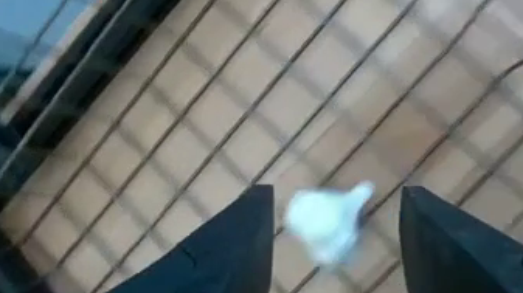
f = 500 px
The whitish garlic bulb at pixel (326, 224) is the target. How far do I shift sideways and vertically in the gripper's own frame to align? right: 0.4 cm; down: 6.1 cm
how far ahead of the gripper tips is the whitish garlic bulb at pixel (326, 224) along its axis 9.6 cm
